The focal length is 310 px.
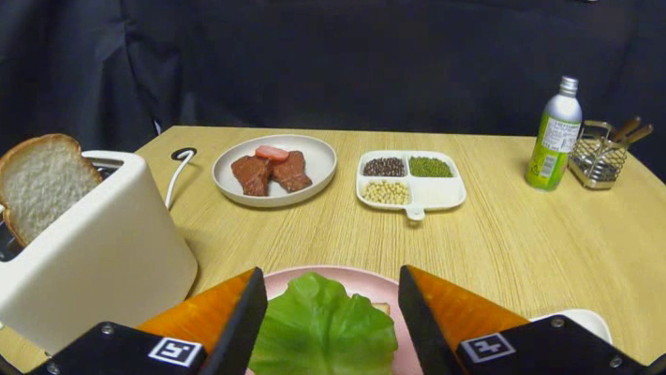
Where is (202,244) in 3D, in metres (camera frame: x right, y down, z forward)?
(-0.171, 0.091, 0.378)

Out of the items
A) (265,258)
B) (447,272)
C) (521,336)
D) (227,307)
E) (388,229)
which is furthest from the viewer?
(388,229)

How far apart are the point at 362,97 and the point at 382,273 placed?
53.6cm

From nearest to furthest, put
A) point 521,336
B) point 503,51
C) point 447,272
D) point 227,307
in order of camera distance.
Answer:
point 521,336, point 227,307, point 447,272, point 503,51

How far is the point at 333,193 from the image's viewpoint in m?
0.477

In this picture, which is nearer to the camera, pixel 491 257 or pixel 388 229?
pixel 491 257

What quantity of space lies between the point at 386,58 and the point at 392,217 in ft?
1.470

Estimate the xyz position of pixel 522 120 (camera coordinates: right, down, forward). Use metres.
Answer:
(0.471, -0.174, 0.640)

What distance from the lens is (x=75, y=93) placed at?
622mm

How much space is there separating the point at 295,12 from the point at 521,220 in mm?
691

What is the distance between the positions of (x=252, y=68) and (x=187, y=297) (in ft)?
2.272

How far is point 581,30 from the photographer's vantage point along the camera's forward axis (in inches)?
17.29

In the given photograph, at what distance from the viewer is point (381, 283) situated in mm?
280

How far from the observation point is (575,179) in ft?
1.448

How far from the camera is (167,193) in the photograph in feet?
1.570

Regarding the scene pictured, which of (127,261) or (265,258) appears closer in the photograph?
(127,261)

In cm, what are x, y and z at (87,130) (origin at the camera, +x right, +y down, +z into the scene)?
(-75.2, -16.4, 70.2)

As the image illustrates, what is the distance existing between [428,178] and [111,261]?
43.6 centimetres

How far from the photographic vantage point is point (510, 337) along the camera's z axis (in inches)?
2.76

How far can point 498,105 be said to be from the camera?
2.087ft

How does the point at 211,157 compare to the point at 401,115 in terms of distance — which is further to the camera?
the point at 401,115

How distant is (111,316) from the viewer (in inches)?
6.77

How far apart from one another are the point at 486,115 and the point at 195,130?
0.741 metres
